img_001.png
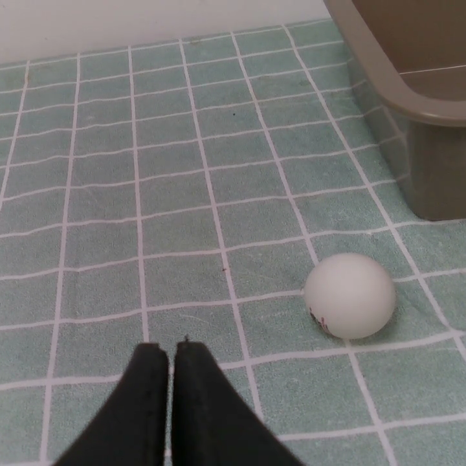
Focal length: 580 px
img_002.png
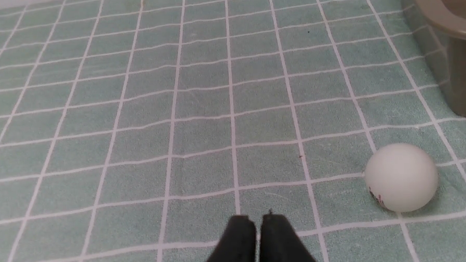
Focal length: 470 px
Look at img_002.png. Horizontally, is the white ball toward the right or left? right
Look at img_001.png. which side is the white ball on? right
